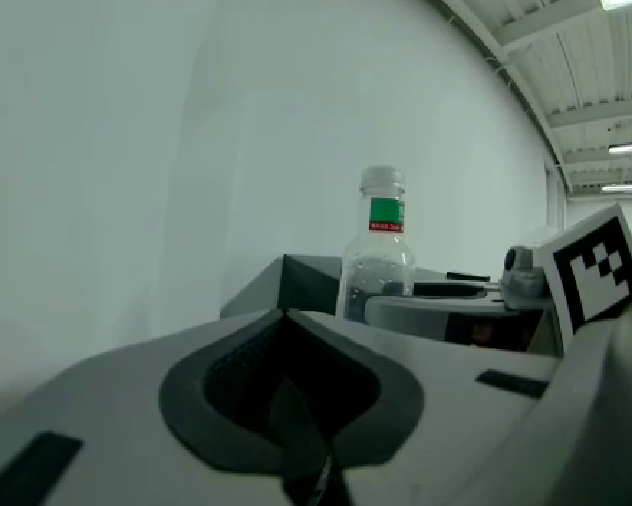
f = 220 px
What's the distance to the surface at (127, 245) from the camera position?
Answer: 36.1 cm.
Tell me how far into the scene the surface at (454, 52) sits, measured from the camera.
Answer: 96.5 cm.
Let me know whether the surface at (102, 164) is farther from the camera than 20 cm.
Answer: Yes.
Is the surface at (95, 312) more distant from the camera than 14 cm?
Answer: Yes.
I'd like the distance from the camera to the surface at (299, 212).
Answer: 62.9 cm.
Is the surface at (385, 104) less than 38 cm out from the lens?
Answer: No.
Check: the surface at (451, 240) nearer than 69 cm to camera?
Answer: No.
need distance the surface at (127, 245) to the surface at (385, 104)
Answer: 96.8 cm.
